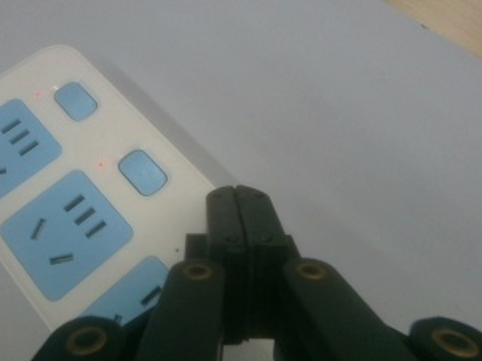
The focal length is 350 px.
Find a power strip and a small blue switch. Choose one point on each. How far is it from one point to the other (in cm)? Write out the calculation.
Power strip: pixel (80, 192), depth ≈ 12.2 cm
Small blue switch: pixel (74, 99), depth ≈ 13.7 cm
Difference in the image plane ≈ 3.7 cm
Depth difference = 13.7 - 12.2 = 1.5 cm
Distance = √(difference in the image plane² + depth difference²) = √(3.7² + 1.5²) = 4.0 cm
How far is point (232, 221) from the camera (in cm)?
8.7
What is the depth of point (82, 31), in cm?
18.7
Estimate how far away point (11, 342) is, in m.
0.13
